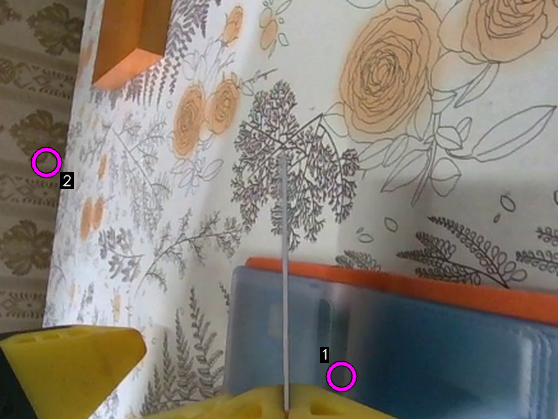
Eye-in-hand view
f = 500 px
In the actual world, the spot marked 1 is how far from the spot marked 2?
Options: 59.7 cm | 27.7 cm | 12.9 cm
59.7 cm
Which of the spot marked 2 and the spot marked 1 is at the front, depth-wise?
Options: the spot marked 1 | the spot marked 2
the spot marked 1
